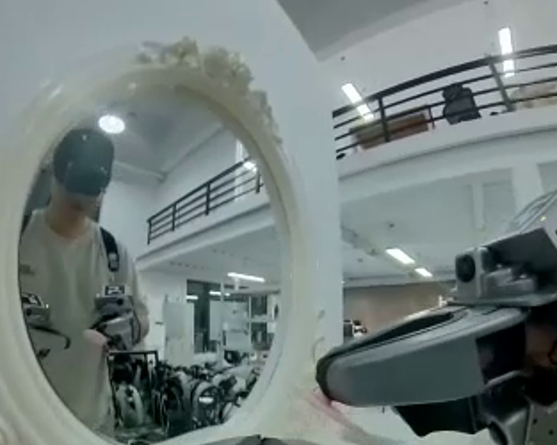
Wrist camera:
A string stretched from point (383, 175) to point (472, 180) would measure 0.88 m.
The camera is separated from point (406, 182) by 2.63 m.
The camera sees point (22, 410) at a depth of 0.14 m.
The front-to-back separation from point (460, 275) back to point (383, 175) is 2.64 m.
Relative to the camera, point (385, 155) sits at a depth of 2.79 m.
